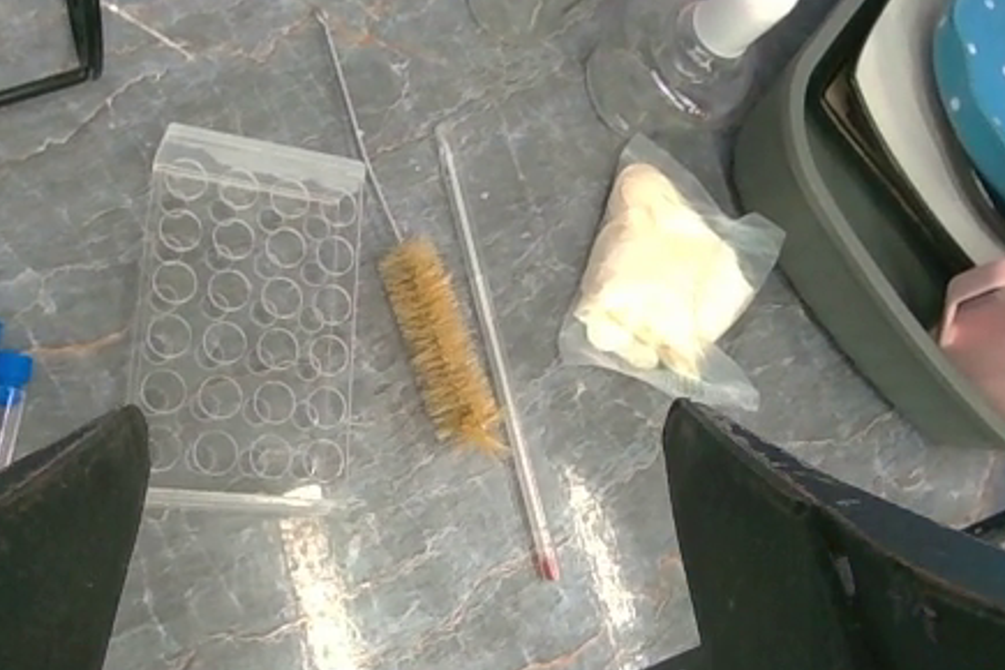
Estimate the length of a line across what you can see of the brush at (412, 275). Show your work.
True span ≈ 19.8 cm
Endpoints: (316, 13), (476, 446)
Span in the image = √((476 - 316)² + (446 - 13)²) = 462 px
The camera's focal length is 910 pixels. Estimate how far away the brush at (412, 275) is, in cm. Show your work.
Depth = focal length × true span / span in the image = 910 × 19.8 / 462 = 39.0 cm
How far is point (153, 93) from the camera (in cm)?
35.5
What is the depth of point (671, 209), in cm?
42.9
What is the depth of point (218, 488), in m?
0.329
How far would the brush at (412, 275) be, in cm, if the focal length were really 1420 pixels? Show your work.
Depth = focal length × true span / span in the image = 1420 × 19.8 / 462 = 60.9 cm
